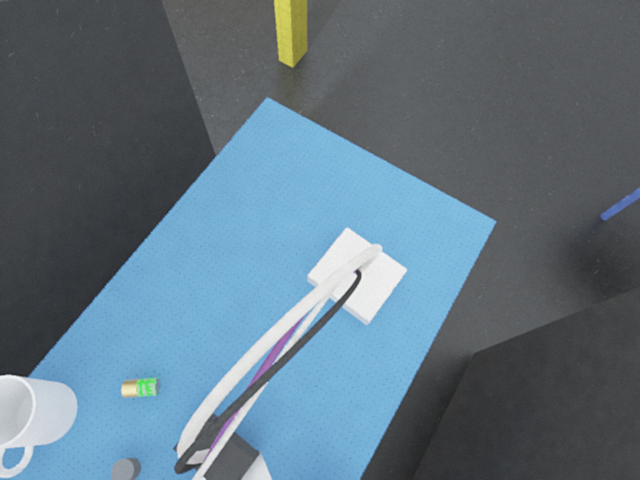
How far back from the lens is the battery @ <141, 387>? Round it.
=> Roughly 0.67 m
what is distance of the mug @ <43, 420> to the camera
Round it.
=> Roughly 0.60 m
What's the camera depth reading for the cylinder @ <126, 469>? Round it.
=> Roughly 0.63 m
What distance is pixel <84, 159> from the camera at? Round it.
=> Roughly 0.91 m
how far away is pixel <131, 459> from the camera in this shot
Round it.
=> Roughly 0.64 m
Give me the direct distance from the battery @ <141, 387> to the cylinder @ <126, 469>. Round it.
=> Roughly 0.11 m
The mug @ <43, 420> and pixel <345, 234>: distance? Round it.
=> Roughly 0.51 m
